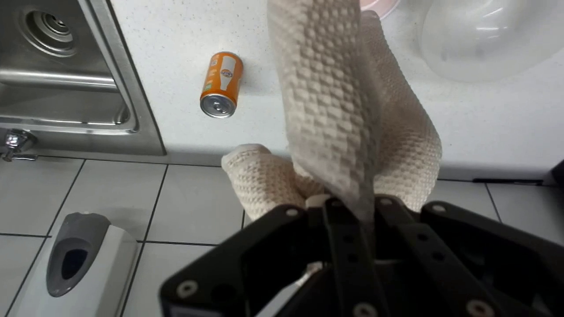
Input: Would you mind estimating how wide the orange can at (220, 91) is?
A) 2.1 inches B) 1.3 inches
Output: A
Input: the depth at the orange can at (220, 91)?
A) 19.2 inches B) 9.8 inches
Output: A
